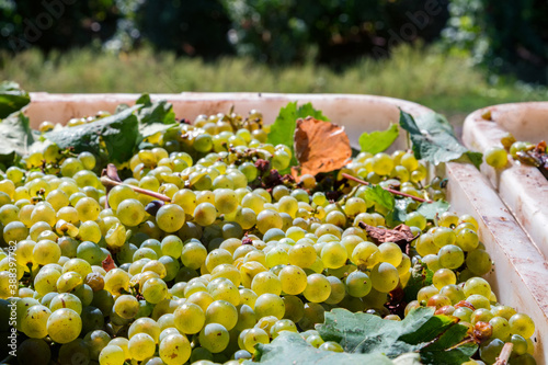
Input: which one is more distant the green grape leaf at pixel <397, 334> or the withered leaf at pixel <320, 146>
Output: the withered leaf
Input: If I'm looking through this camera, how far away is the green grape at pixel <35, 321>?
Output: 35.6 centimetres
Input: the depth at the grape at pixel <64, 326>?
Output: 35.1 centimetres
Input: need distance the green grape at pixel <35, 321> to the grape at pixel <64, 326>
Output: 1.4 centimetres
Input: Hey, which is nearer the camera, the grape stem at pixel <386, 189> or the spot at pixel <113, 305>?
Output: the spot at pixel <113, 305>
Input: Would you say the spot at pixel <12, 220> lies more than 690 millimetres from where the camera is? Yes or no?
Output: no
